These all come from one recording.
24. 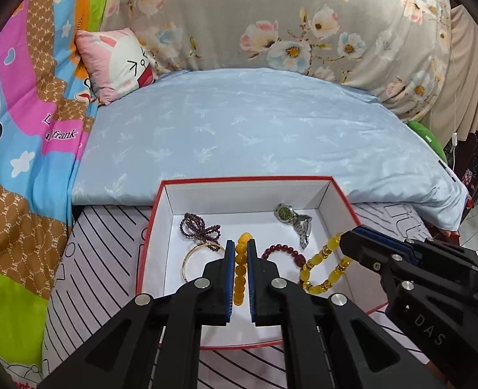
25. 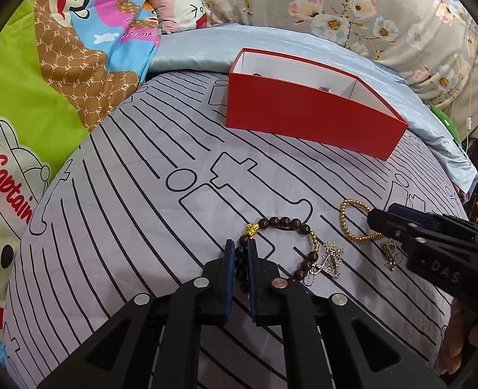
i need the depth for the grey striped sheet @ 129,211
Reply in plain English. 0.13 metres from the camera.
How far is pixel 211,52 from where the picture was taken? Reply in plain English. That's 0.31 metres.
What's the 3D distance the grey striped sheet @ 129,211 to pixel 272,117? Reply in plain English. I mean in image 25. Looks like 0.16 metres.
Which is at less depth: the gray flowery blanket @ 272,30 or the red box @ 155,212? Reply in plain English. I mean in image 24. It's the red box.
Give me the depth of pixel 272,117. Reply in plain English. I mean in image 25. That's 0.19 metres.
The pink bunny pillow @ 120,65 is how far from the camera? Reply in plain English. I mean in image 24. 0.50 metres from the camera.
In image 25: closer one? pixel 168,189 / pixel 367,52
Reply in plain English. Pixel 168,189 is in front.
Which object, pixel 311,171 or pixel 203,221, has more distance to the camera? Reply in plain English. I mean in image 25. Pixel 311,171 is deeper.
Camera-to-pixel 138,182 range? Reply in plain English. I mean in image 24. Approximately 0.26 metres.
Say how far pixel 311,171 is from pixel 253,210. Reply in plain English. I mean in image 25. It's about 0.07 metres.
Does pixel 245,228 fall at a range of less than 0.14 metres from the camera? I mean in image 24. no
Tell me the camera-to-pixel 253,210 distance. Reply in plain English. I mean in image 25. 0.15 metres or so.
